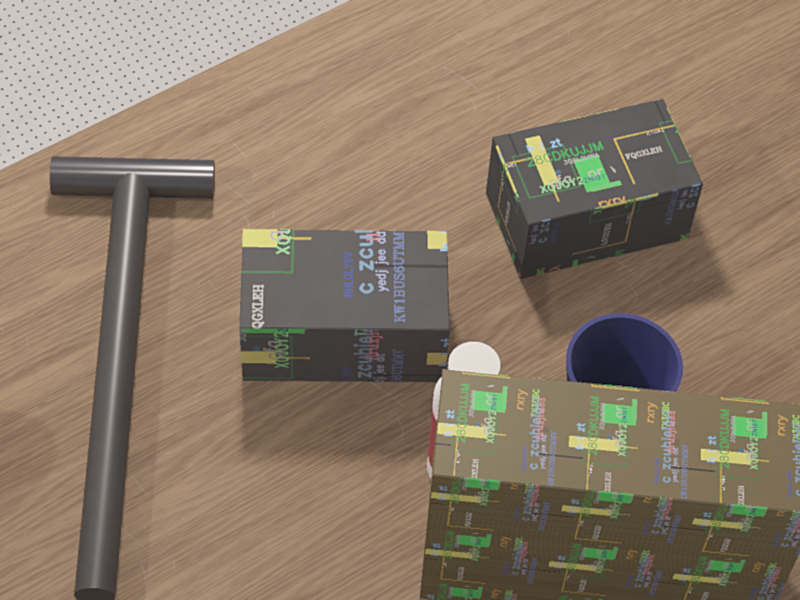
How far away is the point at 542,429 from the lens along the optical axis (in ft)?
3.618

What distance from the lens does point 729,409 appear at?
1114 millimetres

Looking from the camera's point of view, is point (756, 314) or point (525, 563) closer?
point (525, 563)

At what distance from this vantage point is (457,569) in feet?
3.881

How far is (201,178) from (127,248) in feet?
0.244

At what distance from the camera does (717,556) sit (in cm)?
113.6

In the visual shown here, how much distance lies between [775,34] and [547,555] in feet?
1.658

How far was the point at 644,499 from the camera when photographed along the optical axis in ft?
3.562

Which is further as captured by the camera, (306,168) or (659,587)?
(306,168)

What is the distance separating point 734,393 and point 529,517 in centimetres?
24.9

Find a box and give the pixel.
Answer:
(592, 188)

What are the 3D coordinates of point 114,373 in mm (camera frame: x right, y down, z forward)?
(-181, 47, 1272)

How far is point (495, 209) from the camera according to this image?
1371 mm

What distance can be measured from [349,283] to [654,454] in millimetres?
258

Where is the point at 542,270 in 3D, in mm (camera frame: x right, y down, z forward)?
(96, -20, 1349)

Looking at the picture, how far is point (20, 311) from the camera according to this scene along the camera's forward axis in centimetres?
132.4

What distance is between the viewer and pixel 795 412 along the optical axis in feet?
3.655
